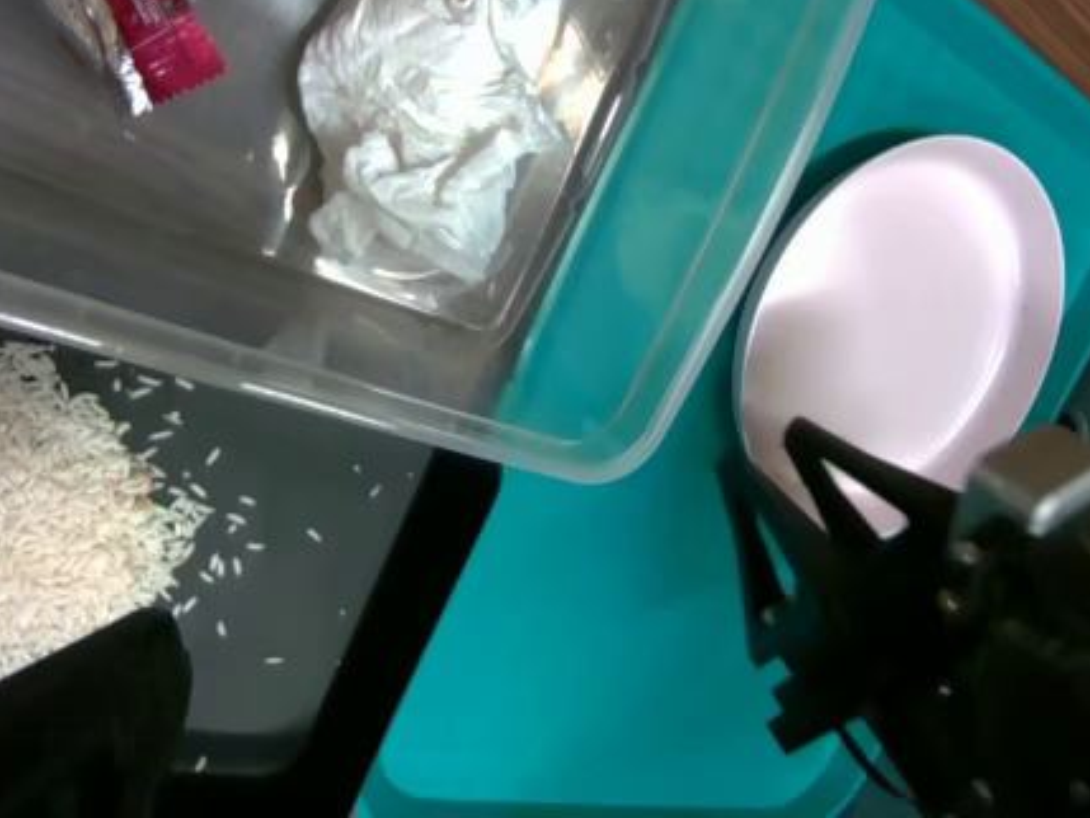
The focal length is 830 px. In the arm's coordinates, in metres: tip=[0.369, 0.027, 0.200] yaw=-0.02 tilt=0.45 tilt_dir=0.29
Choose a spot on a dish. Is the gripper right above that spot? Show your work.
Dish: pixel (900, 321)
Where the gripper would land: (325, 287)
Error right in the image ≈ 0.256 m
Error up in the image ≈ -0.039 m
Image right, in the arm's axes = (cos(yaw), sin(yaw)) = (cos(-0.02), sin(-0.02)) = (1.000, -0.020)
Image up, in the arm's axes = (-sin(yaw), cos(yaw)) = (0.020, 1.000)
Move = error right × image right + error up × image up = 0.256 × (1.000, -0.020) + (-0.039) × (0.020, 1.000) = (0.255, -0.044) m
Target = tip + move = (0.369, 0.027) + (0.255, -0.044) = (0.624, -0.017) m
Length of the move = √(0.255² + (-0.044)²) = 0.259 m
Lined up (within 0.02 m)? 0.259 ≥ 0.02, so no
